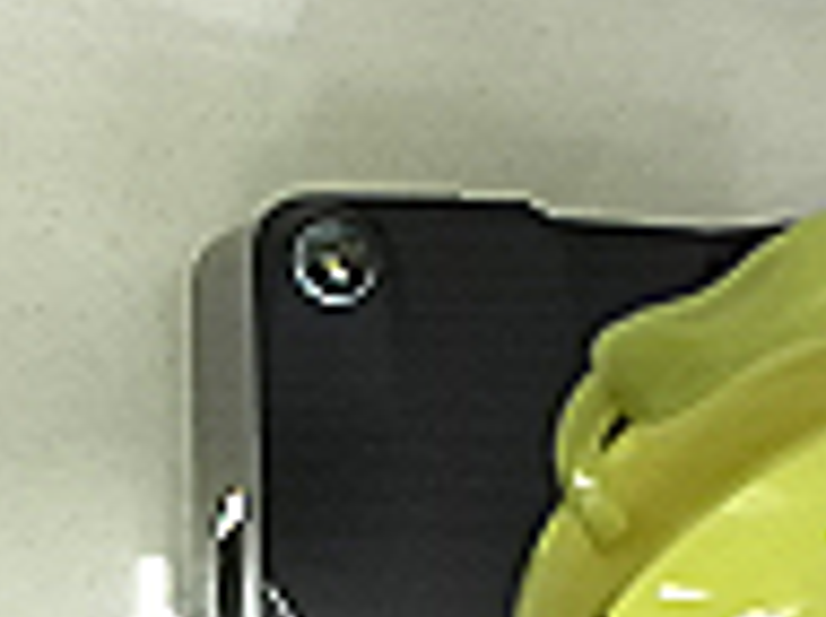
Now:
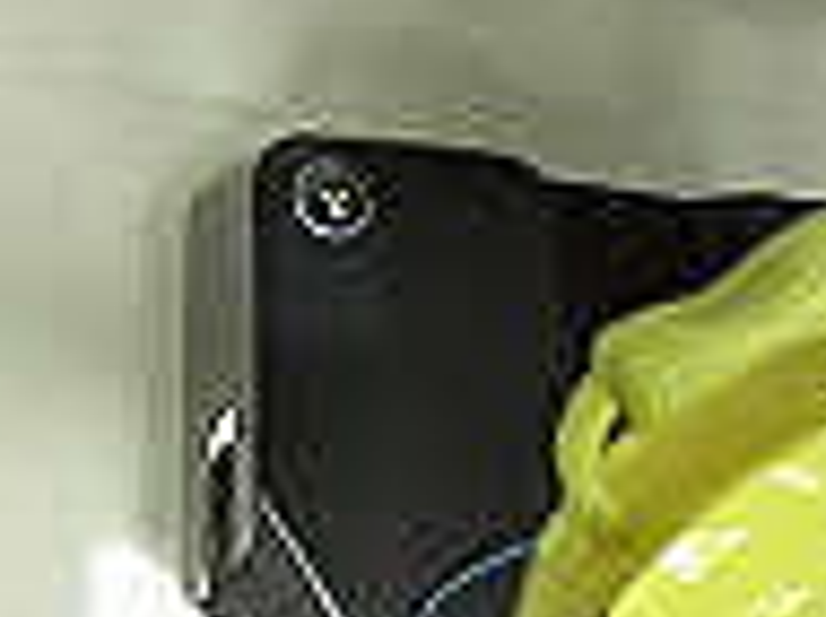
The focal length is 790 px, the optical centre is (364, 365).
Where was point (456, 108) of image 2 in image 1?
[465, 155]
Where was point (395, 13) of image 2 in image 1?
[400, 70]
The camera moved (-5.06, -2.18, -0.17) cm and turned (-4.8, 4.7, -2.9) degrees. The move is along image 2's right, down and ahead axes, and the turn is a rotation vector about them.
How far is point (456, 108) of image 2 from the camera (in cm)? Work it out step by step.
Same point in image 1: (465, 155)
Lens distortion: small
Without the rotation = (465, 155) rotated by (4.8, -4.7, 2.9) degrees = (414, 88)
Shift in x = 414 − 456 = -42 px
Pixels from centre = 414 − 364 = 50 px
Depth = (focal length × move right − pixels from centre × move ahead) ÷ shift = (790 × (-5.06) − 50 × (-0.17)) ÷ (-42) = (-3997.4 − (-8.5)) ÷ (-42) = -3988.9 ÷ (-42) = 95.0 cm
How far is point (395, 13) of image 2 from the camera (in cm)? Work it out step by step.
Same point in image 1: (400, 70)
Lens distortion: small
Without the rotation = (400, 70) rotated by (4.8, -4.7, 2.9) degrees = (352, -7)
Shift in x = 352 − 395 = -43 px
Pixels from centre = 352 − 364 = -12 px
Depth = (focal length × move right − pixels from centre × move ahead) ÷ shift = (790 × (-5.06) − (-12) × (-0.17)) ÷ (-43) = (-3997.4 − 2.04) ÷ (-43) = -3999.44 ÷ (-43) = 93.0 cm
